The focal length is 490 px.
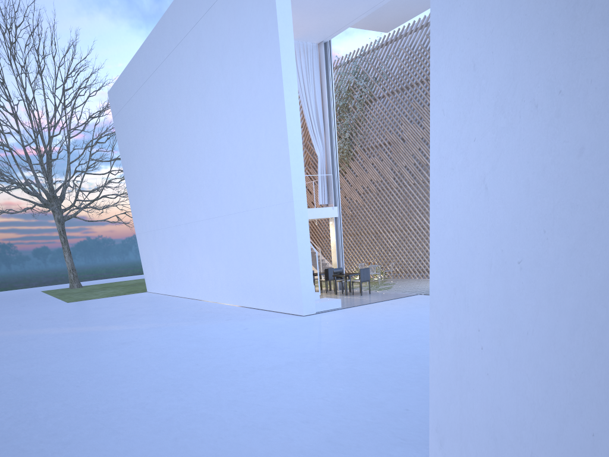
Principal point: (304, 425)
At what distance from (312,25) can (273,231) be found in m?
3.15

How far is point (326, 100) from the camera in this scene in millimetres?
7811

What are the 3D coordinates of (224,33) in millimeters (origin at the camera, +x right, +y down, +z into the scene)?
(-1023, -5006, 6257)

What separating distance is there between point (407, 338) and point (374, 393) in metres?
1.67

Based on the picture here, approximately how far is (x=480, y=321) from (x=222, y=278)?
7.26 meters

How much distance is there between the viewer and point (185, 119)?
7921 millimetres

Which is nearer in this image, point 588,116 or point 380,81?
point 588,116

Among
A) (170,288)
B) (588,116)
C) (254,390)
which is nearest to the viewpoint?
(588,116)

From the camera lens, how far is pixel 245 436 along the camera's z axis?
267 cm

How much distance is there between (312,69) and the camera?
25.2 ft

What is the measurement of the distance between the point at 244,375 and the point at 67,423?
4.37 ft

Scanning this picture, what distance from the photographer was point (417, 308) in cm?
622

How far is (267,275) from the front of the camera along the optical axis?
22.9ft

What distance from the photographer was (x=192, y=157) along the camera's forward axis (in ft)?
26.4

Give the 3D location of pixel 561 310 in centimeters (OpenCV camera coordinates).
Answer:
(75, -34, 144)

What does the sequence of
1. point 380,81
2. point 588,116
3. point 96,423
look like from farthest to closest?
point 380,81 → point 96,423 → point 588,116

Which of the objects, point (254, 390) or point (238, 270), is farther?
point (238, 270)

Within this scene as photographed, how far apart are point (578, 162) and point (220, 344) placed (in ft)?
13.7

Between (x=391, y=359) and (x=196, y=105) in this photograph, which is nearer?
(x=391, y=359)

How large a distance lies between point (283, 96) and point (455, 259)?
16.5 ft

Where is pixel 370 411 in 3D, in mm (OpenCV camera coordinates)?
(384, -81, 2862)

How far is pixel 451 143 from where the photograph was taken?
160cm

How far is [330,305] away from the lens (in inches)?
263
